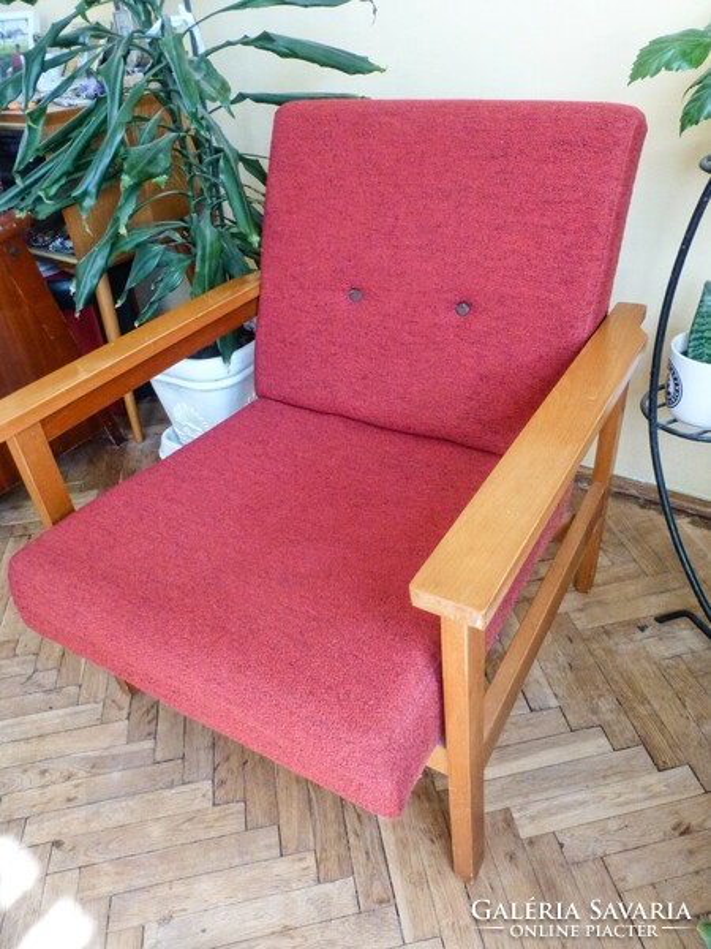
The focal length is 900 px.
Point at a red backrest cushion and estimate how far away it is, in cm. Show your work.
Location: (440, 257)
Edge pixels: (256, 361), (642, 139)
Apparent size = sqrt((642 - 256)**2 + (361 - 139)**2) = 445 px
Physical size ~ 62.2 cm
Distance from the camera = focal length * physical size / apparent size = 900 * 62.2 / 445 = 125.8 cm
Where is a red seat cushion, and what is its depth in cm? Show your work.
Location: (272, 590)
Edge pixels: (40, 538), (438, 633)
Apparent size = sqrt((438 - 40)**2 + (633 - 538)**2) = 409 px
Physical size ~ 49.7 cm
Distance from the camera = focal length * physical size / apparent size = 900 * 49.7 / 409 = 109.4 cm
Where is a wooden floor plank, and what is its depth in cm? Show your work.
Location: (209, 889)
Edge pixels: (111, 911), (313, 867)
Apparent size = sqrt((313 - 111)**2 + (911 - 867)**2) = 207 px
Physical size ~ 27.0 cm
Distance from the camera = focal length * physical size / apparent size = 900 * 27.0 / 207 = 117.4 cm
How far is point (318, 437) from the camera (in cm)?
134.0
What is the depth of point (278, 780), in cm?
128.9
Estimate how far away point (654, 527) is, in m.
1.67
